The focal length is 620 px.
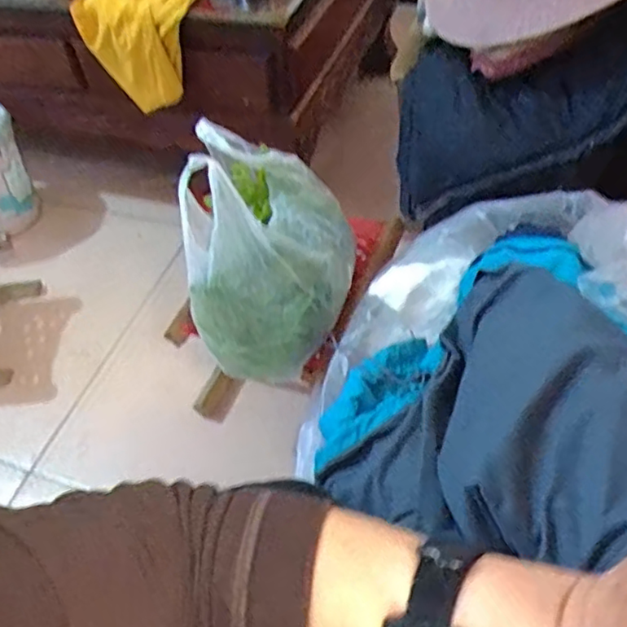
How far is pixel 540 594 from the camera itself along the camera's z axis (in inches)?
9.74

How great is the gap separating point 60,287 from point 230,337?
2.477 ft

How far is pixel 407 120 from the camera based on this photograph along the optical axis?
3.562 feet

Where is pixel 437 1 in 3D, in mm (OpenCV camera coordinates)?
(199, -501, 989)

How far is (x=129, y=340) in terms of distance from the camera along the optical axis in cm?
108.2

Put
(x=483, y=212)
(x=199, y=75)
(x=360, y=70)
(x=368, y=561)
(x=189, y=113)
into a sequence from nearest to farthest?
(x=368, y=561), (x=483, y=212), (x=199, y=75), (x=189, y=113), (x=360, y=70)

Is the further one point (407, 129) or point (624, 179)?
point (407, 129)

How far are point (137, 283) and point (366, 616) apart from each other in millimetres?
1203

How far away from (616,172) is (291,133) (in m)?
0.58

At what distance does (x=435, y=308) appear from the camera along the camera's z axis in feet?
2.47

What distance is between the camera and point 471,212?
0.82 meters

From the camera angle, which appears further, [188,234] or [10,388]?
[10,388]

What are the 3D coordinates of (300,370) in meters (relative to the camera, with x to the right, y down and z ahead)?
(-0.016, 0.074, 0.797)

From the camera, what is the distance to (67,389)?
3.505 ft

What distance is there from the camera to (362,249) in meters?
0.92

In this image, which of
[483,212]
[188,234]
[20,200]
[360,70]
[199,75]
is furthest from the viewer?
[360,70]

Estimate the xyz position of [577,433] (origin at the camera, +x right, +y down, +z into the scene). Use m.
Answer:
(0.224, 0.102, 0.523)

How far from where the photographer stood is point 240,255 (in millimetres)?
723

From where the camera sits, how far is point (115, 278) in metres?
1.35

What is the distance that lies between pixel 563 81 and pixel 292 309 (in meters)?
0.51

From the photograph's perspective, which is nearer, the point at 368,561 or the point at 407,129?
the point at 368,561

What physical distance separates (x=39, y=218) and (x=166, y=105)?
0.50 metres

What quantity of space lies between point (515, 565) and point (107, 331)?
98.1cm
